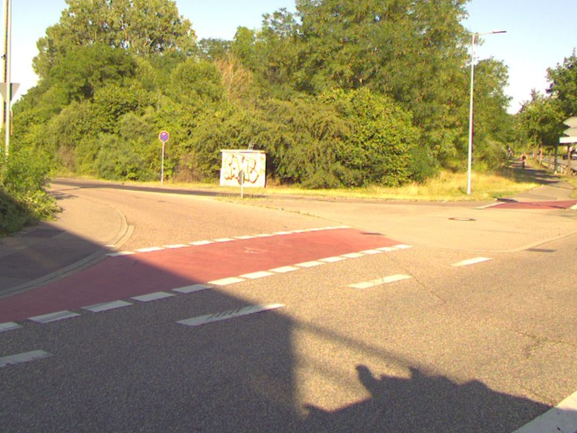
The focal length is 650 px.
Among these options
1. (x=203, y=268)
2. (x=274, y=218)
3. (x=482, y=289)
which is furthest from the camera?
(x=274, y=218)

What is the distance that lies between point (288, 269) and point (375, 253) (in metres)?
2.54

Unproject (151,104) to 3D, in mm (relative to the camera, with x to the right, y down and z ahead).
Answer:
(-9510, -7434, 44112)

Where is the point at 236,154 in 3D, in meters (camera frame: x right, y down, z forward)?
(-3.04, -3.44, 37.52)

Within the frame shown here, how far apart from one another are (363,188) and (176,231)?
912 inches

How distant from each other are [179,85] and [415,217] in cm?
2855

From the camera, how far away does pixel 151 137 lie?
42.1m

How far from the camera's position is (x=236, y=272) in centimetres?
928

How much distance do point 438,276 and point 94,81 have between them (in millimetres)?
43435

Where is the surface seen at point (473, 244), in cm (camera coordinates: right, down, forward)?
(358, 51, 1372)

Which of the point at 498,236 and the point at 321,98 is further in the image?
the point at 321,98

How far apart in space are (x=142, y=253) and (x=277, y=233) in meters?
4.06

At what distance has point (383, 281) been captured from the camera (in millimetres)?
9045

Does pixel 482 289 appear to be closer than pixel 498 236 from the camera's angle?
Yes

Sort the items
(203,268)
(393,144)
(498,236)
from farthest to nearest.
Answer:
(393,144), (498,236), (203,268)

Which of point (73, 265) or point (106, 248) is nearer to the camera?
point (73, 265)

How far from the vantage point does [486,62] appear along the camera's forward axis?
1849 inches

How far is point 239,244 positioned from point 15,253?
4.08 m

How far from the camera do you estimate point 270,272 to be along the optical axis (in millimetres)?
9324

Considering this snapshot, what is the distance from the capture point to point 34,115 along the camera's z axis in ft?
195

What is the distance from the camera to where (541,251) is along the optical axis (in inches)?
521

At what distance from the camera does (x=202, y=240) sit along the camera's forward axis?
12476 millimetres

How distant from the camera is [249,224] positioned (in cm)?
1568
